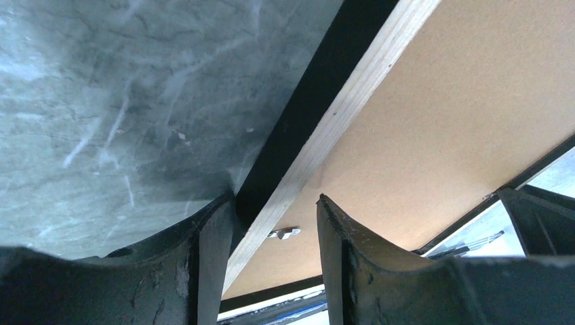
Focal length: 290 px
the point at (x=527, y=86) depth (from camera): 7.5 inches.
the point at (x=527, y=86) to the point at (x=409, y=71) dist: 4.7 inches.
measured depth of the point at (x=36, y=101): 3.1 inches.
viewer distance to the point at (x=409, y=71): 5.2 inches.
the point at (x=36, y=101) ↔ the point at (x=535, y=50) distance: 8.9 inches.
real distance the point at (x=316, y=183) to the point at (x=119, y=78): 4.6 inches.
